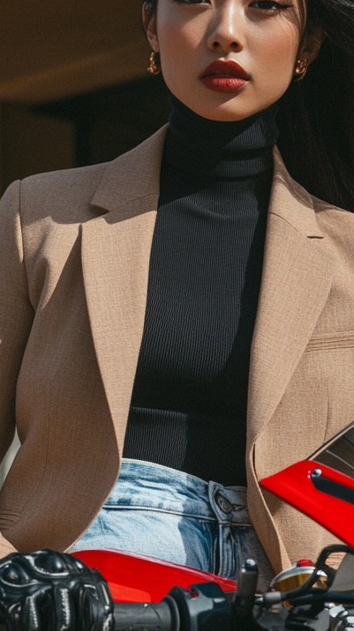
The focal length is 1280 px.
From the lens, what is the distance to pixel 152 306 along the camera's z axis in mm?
1927

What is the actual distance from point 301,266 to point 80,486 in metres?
0.48

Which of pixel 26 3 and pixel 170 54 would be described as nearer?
pixel 170 54

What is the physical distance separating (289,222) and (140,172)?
0.84ft

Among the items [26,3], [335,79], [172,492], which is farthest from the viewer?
[26,3]

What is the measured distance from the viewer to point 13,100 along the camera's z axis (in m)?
7.23

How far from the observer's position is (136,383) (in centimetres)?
188

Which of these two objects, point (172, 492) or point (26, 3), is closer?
point (172, 492)

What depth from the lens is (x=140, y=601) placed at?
1.38 metres

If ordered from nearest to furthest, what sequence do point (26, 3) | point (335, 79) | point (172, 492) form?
point (172, 492) < point (335, 79) < point (26, 3)

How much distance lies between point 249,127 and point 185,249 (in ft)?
0.76

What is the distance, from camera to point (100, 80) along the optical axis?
6939mm

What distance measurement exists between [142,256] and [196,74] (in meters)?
0.29

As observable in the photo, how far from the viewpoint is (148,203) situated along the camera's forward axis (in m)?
2.03

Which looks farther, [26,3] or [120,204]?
[26,3]

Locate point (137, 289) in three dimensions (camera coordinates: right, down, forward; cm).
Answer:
(-6, -4, 189)

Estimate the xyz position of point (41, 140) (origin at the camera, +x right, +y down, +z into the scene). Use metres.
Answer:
(-0.76, -0.98, 7.29)

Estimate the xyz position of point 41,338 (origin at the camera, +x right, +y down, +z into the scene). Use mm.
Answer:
(-199, 35, 1882)

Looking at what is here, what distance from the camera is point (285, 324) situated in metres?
1.87

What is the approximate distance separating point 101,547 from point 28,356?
0.32 metres

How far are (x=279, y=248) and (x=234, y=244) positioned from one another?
98mm

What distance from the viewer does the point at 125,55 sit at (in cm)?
650

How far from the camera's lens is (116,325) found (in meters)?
1.83
